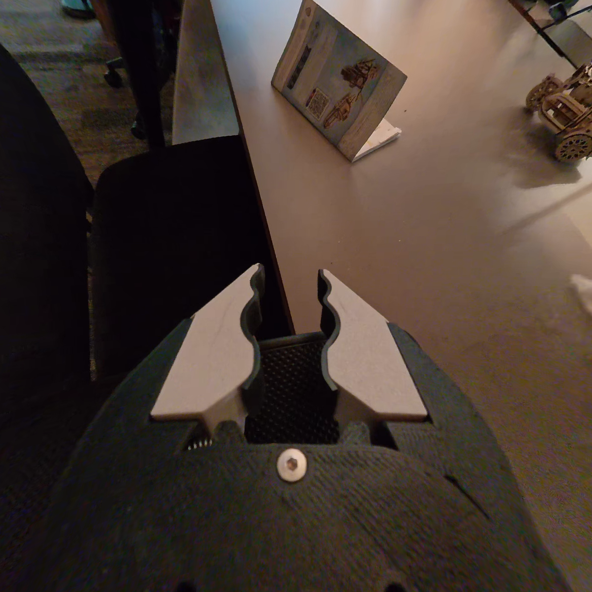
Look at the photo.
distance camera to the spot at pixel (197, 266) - 41 cm
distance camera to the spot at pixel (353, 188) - 29 cm
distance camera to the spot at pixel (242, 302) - 10 cm
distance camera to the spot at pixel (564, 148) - 33 cm
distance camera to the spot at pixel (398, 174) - 30 cm
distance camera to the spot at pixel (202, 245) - 42 cm
